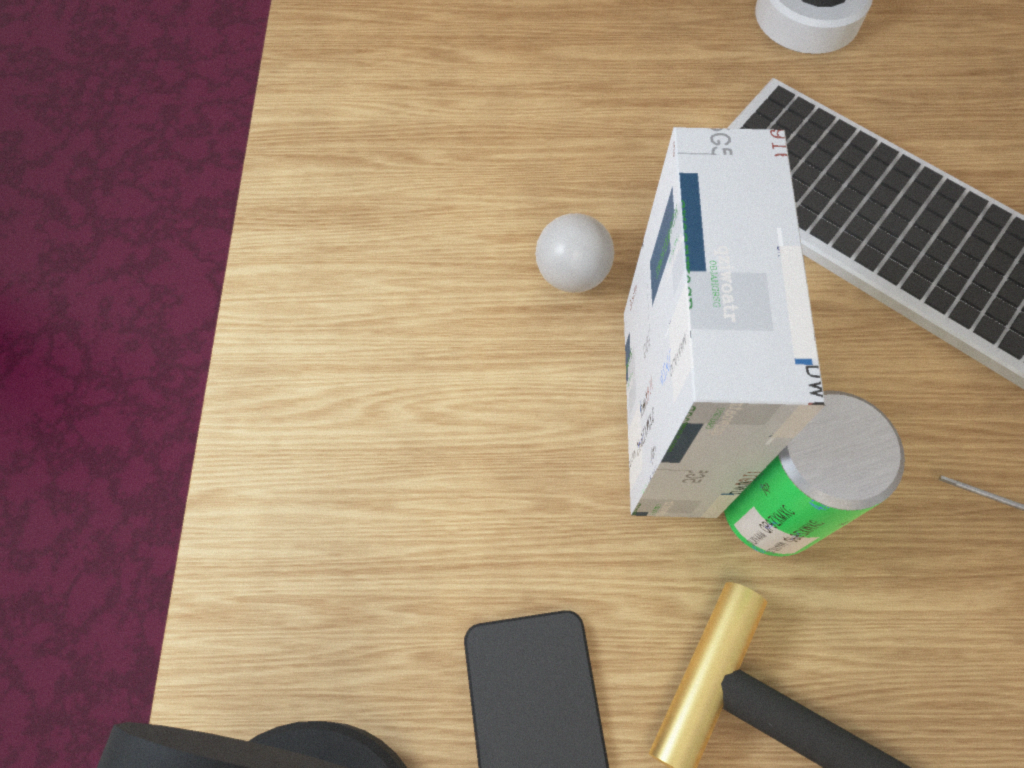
- Which one is deeper in the image, the keyboard located at (902, 229) or the can located at (820, 478)?
- the keyboard
- Which one is deeper in the image, the box located at (717, 325) or the ball located at (575, 253)?
- the ball
- Which one is deeper in the image, the spot at pixel (846, 202) or the spot at pixel (483, 718)?
- the spot at pixel (846, 202)
